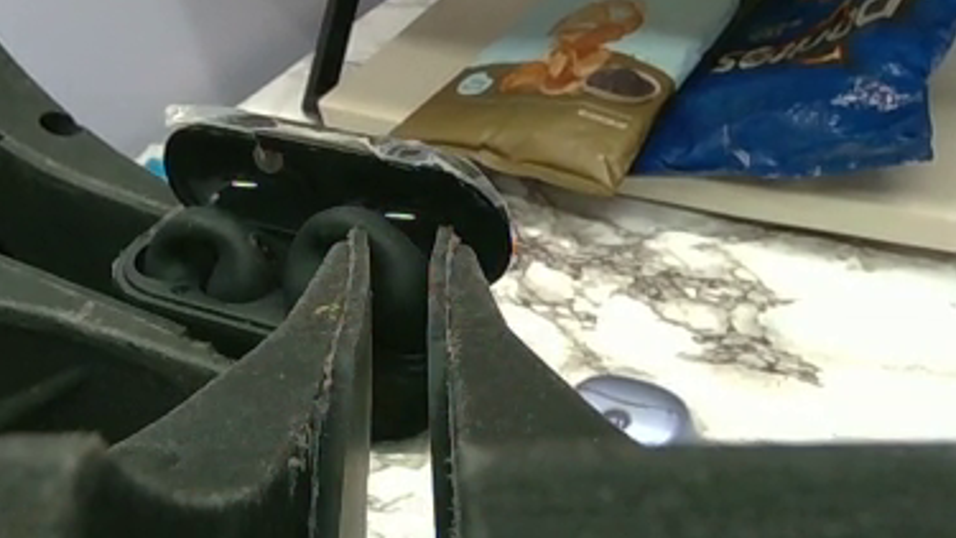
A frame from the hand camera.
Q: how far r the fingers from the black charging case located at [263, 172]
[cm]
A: 3.4
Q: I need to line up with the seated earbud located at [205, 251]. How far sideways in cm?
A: left: 3.4
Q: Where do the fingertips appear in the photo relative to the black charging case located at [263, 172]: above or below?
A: below
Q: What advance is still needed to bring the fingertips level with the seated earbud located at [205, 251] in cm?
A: 1.3
